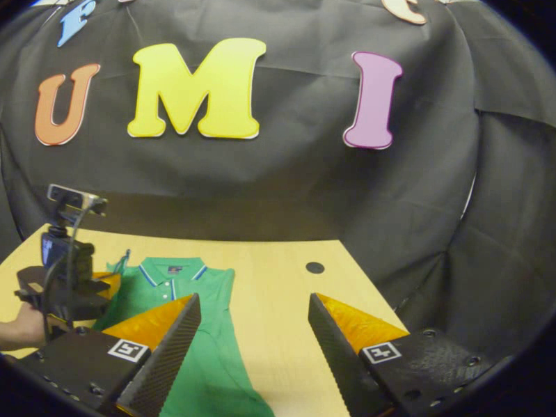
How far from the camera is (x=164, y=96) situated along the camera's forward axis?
0.44m

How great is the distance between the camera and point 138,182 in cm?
51.0

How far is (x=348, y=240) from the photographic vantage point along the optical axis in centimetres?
73.8

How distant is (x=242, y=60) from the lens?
42.9cm

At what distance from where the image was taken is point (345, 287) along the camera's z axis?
525 mm

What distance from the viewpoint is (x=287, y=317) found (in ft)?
1.38

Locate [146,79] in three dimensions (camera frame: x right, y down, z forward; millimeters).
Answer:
(-334, -384, 407)

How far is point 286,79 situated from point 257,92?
8.5 centimetres

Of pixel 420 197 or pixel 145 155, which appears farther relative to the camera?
pixel 420 197

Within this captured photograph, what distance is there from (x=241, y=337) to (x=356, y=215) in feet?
1.74

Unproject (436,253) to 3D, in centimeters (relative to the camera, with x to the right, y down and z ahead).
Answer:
(59.0, 19.2, 64.9)

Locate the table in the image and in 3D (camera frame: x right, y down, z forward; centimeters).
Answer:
(271, 292), at (-1.3, 22.4, 48.8)

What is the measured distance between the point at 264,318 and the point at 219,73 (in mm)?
644

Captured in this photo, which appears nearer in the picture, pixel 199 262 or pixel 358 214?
pixel 199 262

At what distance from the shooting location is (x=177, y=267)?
1.684 feet

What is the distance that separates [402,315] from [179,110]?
3.823 ft

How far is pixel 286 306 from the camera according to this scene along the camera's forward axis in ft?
1.48
